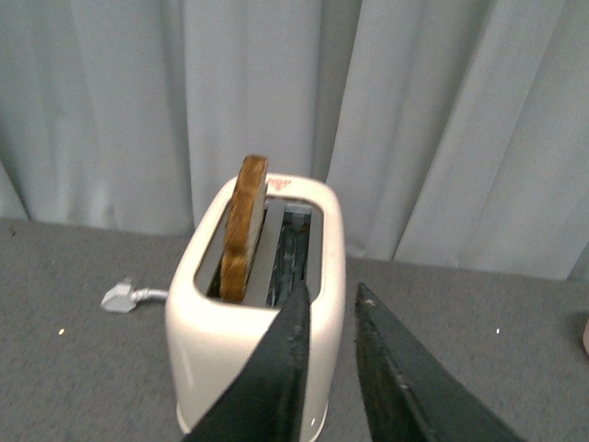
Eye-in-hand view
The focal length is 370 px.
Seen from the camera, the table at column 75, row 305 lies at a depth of 443 millimetres.
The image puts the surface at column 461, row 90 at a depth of 391 millimetres.
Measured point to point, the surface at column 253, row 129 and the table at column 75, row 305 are 306 millimetres apart.
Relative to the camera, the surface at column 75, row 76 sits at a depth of 454 millimetres.
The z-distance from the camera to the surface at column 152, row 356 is 388 millimetres.
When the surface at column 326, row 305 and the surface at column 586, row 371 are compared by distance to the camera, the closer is the surface at column 326, row 305.
